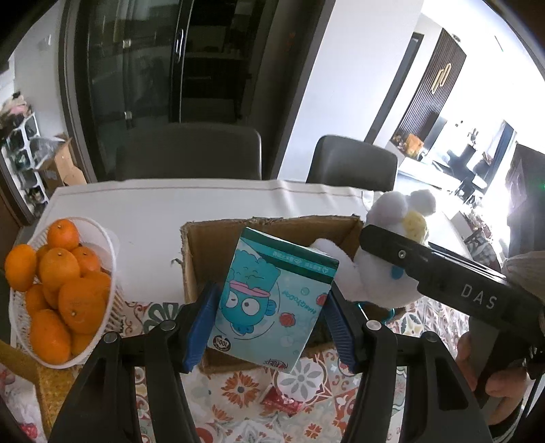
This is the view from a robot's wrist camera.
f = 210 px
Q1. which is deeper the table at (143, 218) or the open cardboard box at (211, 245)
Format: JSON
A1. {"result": "table"}

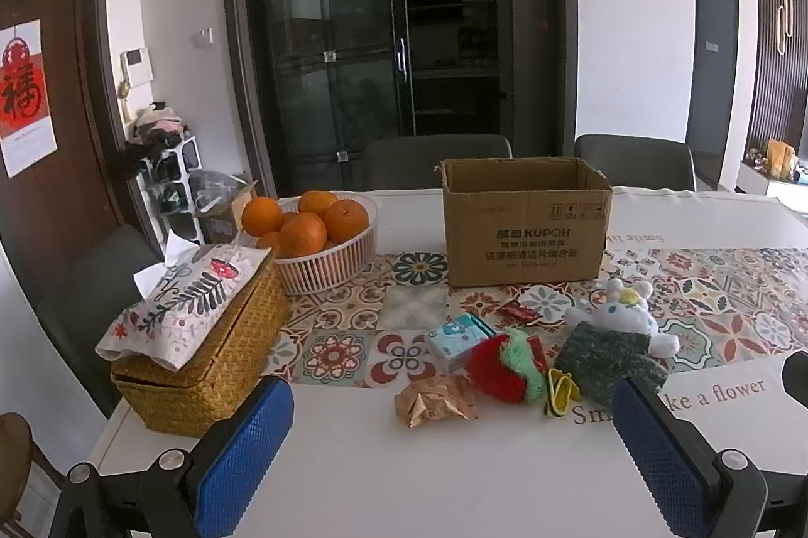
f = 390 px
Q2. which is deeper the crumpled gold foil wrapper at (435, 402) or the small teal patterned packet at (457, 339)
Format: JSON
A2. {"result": "small teal patterned packet"}

